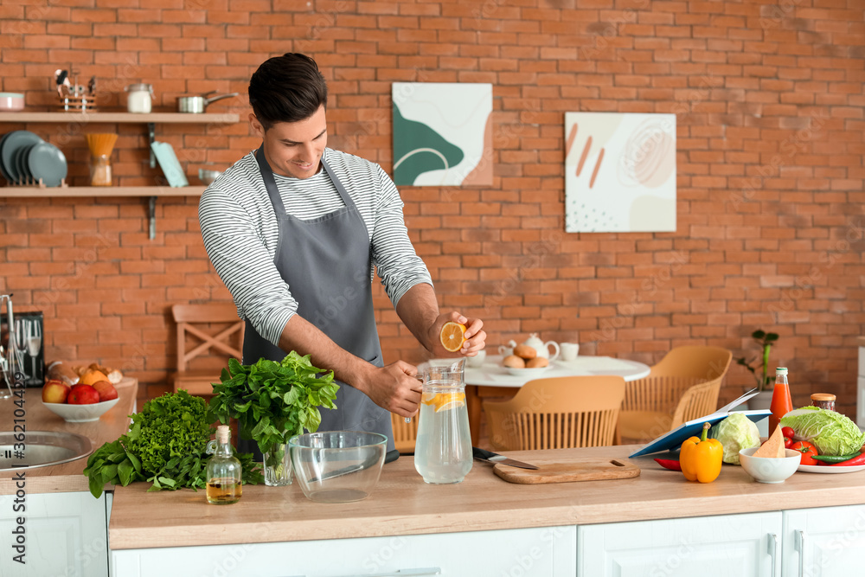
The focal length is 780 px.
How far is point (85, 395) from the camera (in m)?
2.42
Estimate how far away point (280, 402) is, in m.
1.46
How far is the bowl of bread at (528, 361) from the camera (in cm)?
376.0
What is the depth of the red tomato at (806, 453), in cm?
164.5
